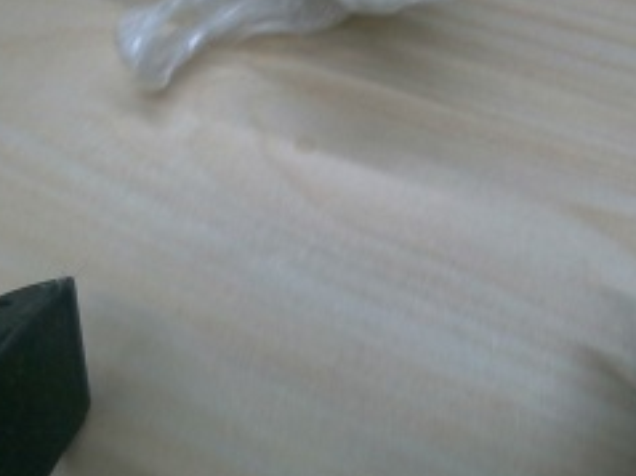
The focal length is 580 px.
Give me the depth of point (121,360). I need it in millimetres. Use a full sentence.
In camera coordinates, point (121,360) has a depth of 100 millimetres.
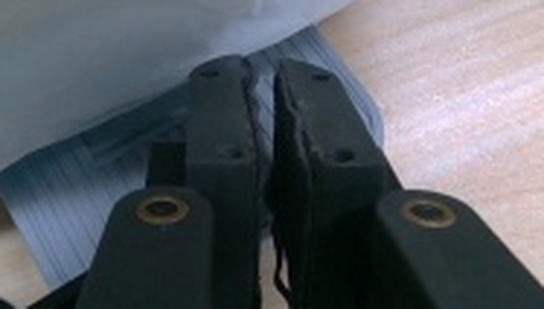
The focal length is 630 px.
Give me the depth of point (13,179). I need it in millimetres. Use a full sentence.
In camera coordinates, point (13,179) has a depth of 117 millimetres.
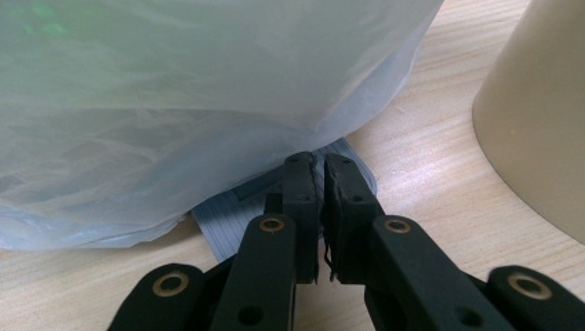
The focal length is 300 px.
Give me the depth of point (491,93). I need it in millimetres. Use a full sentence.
In camera coordinates, point (491,93) has a depth of 133 millimetres.
